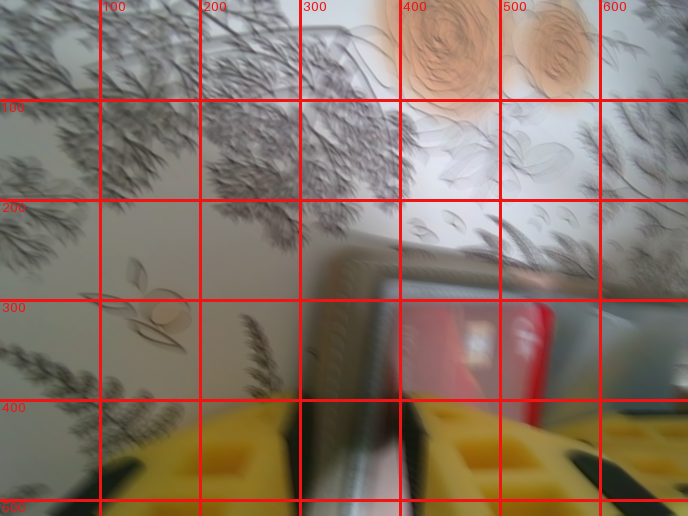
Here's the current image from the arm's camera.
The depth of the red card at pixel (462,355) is 10.3 cm.
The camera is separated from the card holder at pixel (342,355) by 8.9 cm.
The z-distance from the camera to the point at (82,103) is 6.8 cm.
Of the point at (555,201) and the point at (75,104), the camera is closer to the point at (75,104).
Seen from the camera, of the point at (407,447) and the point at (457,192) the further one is the point at (457,192).
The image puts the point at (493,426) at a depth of 7.2 cm.
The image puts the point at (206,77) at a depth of 7.7 cm.
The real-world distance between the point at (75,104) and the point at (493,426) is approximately 8.8 cm.
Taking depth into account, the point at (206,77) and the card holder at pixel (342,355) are 6.1 cm apart.
